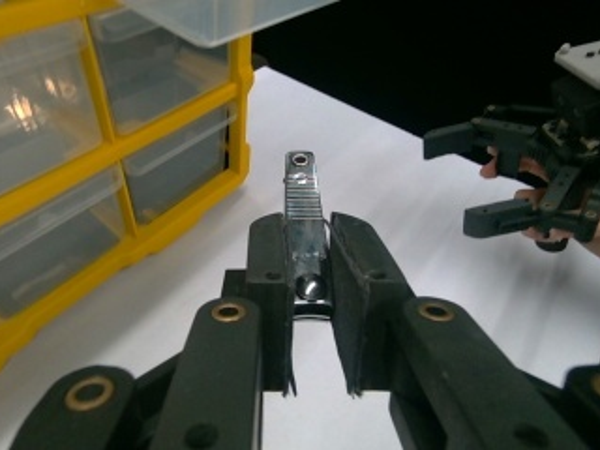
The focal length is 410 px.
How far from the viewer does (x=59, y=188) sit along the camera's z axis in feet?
0.77

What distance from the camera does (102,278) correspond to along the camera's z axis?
12.07 inches

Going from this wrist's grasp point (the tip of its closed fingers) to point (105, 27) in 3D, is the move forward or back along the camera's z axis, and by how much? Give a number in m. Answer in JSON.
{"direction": "forward", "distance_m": 0.102}

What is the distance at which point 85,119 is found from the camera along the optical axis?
0.773ft

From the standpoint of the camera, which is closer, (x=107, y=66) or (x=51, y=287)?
(x=107, y=66)

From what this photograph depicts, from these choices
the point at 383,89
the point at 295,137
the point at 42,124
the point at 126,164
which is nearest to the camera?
the point at 42,124

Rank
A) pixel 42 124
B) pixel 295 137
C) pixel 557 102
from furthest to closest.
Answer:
pixel 295 137
pixel 557 102
pixel 42 124

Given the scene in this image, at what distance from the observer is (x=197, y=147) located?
34.3 centimetres

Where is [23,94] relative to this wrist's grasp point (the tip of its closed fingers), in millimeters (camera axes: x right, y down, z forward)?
(-144, -75, 85)

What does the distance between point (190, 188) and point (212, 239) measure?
0.167 feet

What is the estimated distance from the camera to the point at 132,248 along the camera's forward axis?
320 millimetres

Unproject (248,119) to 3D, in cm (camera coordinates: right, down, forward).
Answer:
(-6.5, -13.3, 50.5)

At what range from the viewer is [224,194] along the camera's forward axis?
38.9cm

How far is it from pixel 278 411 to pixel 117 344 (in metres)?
0.13

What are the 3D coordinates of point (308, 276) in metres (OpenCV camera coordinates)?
(0.002, 0.012, 0.093)

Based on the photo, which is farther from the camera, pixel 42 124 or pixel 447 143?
pixel 447 143

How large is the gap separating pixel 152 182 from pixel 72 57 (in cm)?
12.3

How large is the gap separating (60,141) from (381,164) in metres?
0.35

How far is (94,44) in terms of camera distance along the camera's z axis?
21.7 cm

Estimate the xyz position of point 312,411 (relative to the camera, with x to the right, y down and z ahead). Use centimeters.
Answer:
(0.8, 12.8, 28.1)

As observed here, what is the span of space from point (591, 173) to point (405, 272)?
15.4 cm

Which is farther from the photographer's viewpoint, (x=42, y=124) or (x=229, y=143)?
(x=229, y=143)

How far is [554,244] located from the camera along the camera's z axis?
1.160ft

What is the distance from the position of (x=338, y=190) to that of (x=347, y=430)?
0.24 metres

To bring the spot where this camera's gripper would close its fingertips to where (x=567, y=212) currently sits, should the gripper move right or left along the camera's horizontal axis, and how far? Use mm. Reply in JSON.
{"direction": "right", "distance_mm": 169}

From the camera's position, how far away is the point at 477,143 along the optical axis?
35.4 centimetres

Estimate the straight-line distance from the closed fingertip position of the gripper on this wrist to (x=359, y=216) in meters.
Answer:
0.31
